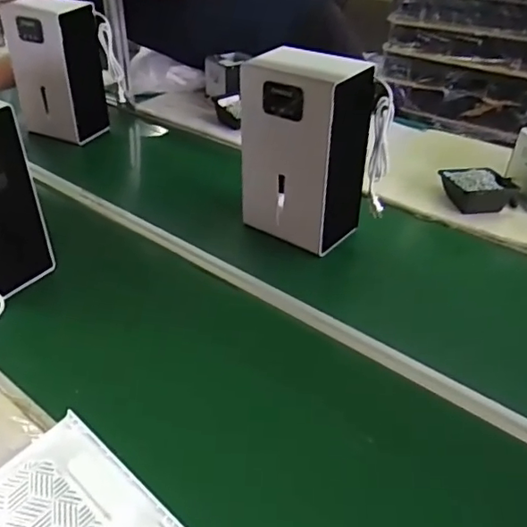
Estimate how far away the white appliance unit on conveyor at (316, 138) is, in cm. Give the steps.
Edge pixels: (306, 50), (308, 251)
Actual span ≈ 38.6 cm
Span in pixels = √((308 - 306)² + (251 - 50)²) = 201 px
Focal length ≈ 570 px
Distance = focal length × actual span / span in pixels = 570 × 38.6 / 201 = 109.5 cm
